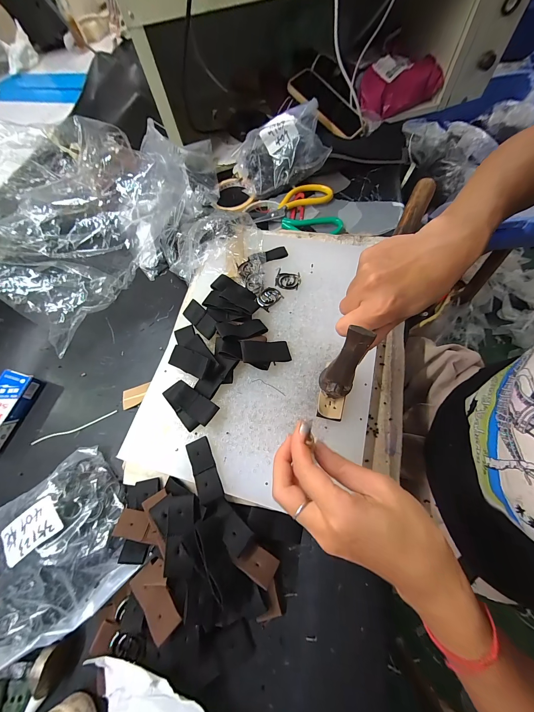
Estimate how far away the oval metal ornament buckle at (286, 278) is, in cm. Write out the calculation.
Endpoints: (275, 277), (300, 283)
True span: about 3.6 cm
Span in the image = sqrt((300 - 275)^2 + (283 - 277)^2) = 26 px
Focal length: about 270 px
Distance from the camera = focal length * true span / span in the image = 270 * 3.6 / 26 = 37.4 cm
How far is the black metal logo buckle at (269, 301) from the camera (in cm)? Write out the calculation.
Endpoints: (259, 307), (278, 289)
True span: about 3.4 cm
Span in the image = sqrt((278 - 259)^2 + (307 - 289)^2) = 26 px
Distance from the camera = focal length * true span / span in the image = 270 * 3.4 / 26 = 35.3 cm
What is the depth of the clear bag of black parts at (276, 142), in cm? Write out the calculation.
Endpoints: (233, 171), (317, 124)
True span: about 17.9 cm
Span in the image = sqrt((317 - 233)^2 + (171 - 124)^2) = 96 px
Distance from the camera = focal length * true span / span in the image = 270 * 17.9 / 96 = 50.3 cm
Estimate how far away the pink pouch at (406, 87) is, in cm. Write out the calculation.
Endpoints: (359, 101), (440, 66)
True span: about 18.2 cm
Span in the image = sqrt((440 - 359)^2 + (101 - 66)^2) = 88 px
Distance from the camera = focal length * true span / span in the image = 270 * 18.2 / 88 = 55.8 cm
